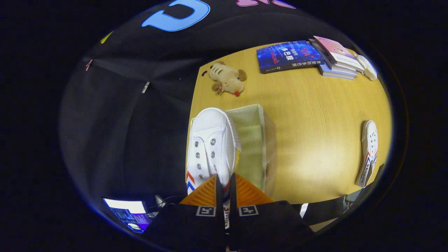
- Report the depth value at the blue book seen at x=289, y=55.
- Roughly 0.299 meters.
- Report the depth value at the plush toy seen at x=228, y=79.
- Roughly 0.426 meters.
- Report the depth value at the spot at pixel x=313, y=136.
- Roughly 0.276 meters.
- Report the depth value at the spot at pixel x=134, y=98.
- Roughly 0.632 meters.
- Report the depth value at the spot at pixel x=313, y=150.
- Roughly 0.266 meters.
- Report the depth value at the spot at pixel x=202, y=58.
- Roughly 0.654 meters.
